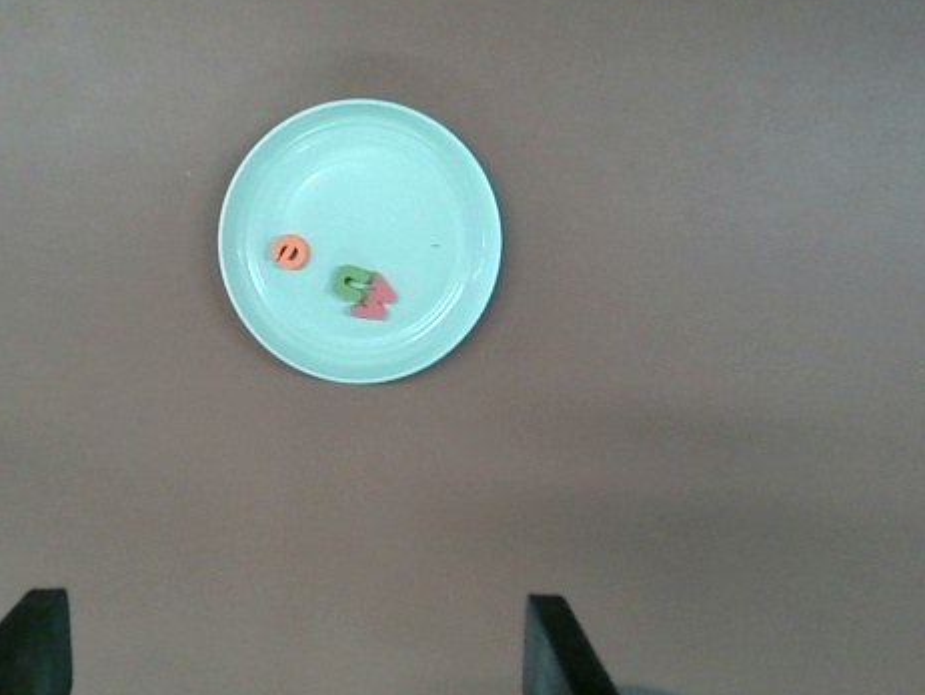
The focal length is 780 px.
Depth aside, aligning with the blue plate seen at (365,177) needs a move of 2.2 centimeters to the right and 12.2 centimeters up.
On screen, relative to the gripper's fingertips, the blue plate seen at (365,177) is higher.
